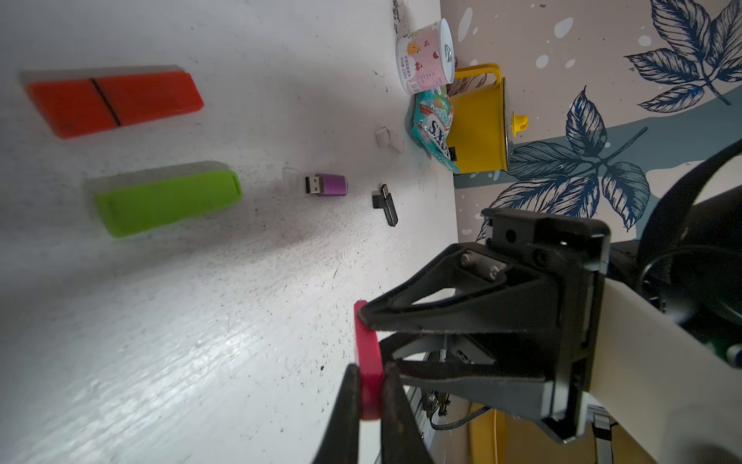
Operator: Depth reading at the purple USB drive at (323,184)? Round it. Tell me briefly.
Robot: 21 centimeters.
Operator: How does the arm need to move the fingertips, in the gripper frame, to reach the green cover at (137,208)? Round it. Tell me briefly.
Robot: Roughly 9 centimeters to the left, 5 centimeters up and 4 centimeters forward.
Operator: how to center the jaws on the purple USB drive at (323,184)? left or right, up or down, how much
Round it. Tell me briefly.
Robot: The move is 4 centimeters to the left and 2 centimeters up.
